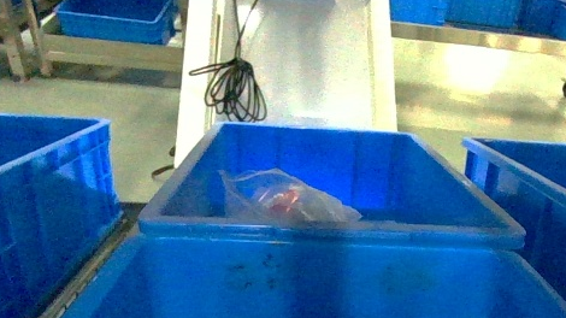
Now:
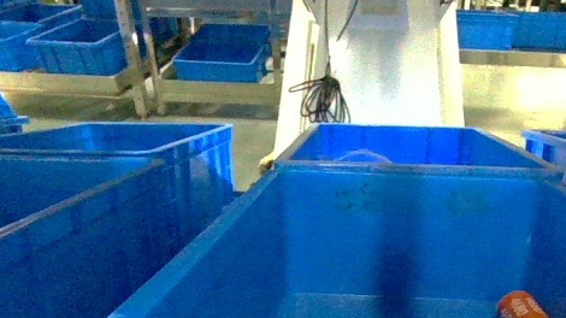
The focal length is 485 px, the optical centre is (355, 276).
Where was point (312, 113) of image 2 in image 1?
[219, 102]
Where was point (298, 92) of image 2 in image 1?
[201, 75]
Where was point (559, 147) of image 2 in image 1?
[506, 170]
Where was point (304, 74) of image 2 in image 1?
[209, 52]
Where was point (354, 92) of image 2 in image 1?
[269, 78]
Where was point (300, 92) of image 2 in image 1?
[204, 75]
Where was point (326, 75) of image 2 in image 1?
[236, 57]
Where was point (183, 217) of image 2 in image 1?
[29, 265]
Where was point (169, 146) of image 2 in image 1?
out of view
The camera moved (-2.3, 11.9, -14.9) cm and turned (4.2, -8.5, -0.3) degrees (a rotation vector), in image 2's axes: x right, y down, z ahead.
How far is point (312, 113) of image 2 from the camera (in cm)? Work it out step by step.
In image 1: (219, 102)
Lens distortion: small
Without the rotation = (219, 102) rotated by (-4.2, 8.5, 0.3) degrees = (297, 145)
Parallax in y = 145 - 113 = 32 px
Pixels from centre = 145 - 276 = -131 px
Depth = (focal length · move down - pixels from centre · move ahead) / parallax = (485 · 11.9 - (-131) · (-14.9)) / 32 = (5771.5 - 1951.9) / 32 = 3819.6 / 32 = 119.4 cm
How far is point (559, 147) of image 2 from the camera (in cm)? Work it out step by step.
In image 1: (506, 170)
Lens distortion: small
Without the rotation = (506, 170) rotated by (-4.2, 8.5, 0.3) degrees = (587, 203)
Parallax in y = 203 - 147 = 56 px
Pixels from centre = 203 - 276 = -73 px
Depth = (focal length · move down - pixels from centre · move ahead) / parallax = (485 · 11.9 - (-73) · (-14.9)) / 56 = (5771.5 - 1087.7) / 56 = 4683.8 / 56 = 83.6 cm
